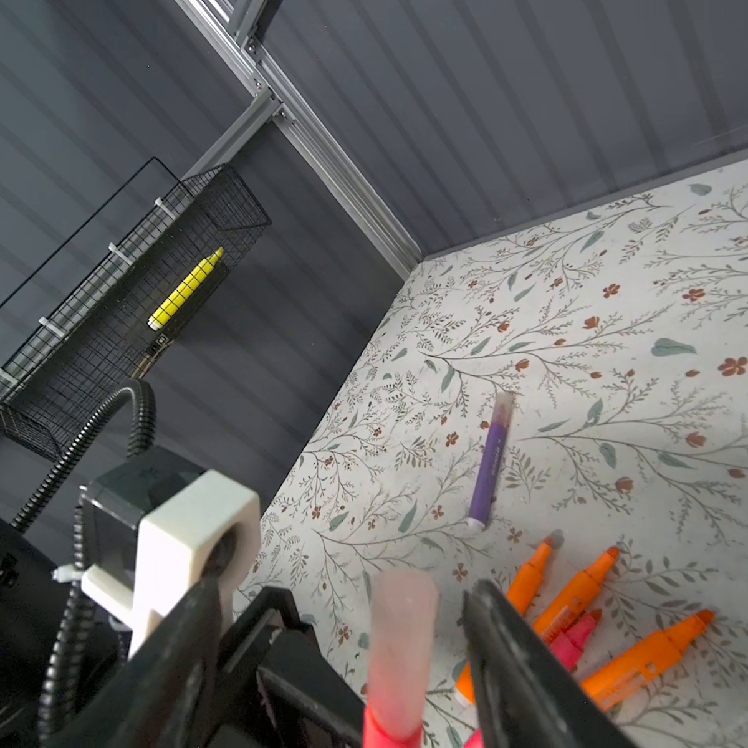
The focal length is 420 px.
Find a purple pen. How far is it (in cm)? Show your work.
Position in the image: (488, 473)
Opposite edges: (475, 527), (509, 392)
Apparent span = √((509 − 475)² + (527 − 392)²) = 139 px
Real span ≈ 13.4 cm
Depth = focal length × real span ÷ apparent span = 420 × 13.4 ÷ 139 = 40.5 cm
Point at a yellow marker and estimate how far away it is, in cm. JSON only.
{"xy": [182, 296], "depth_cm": 48.9}
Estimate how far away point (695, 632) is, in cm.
22.4
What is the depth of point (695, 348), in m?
0.325
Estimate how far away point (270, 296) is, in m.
0.710
